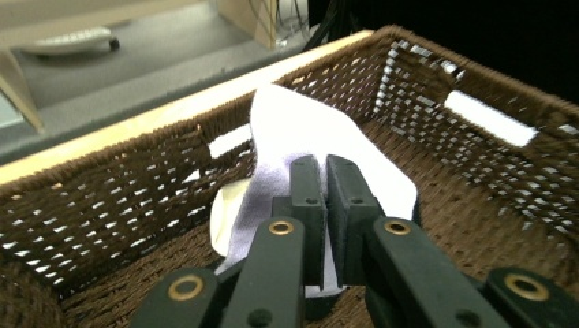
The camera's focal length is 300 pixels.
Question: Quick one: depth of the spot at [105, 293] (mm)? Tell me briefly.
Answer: From the viewpoint of this photo, the spot at [105, 293] is 236 millimeters away.

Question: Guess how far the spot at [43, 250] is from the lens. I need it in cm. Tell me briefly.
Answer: The distance between the lens and the spot at [43, 250] is 20.0 centimeters.

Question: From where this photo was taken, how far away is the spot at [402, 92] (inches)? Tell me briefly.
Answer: The distance between the lens and the spot at [402, 92] is 13.4 inches.

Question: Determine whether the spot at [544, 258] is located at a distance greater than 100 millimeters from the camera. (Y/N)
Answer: Y

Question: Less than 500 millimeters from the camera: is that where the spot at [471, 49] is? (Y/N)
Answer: N

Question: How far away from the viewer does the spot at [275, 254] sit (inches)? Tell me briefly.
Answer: Looking through the camera, the spot at [275, 254] is about 2.4 inches away.

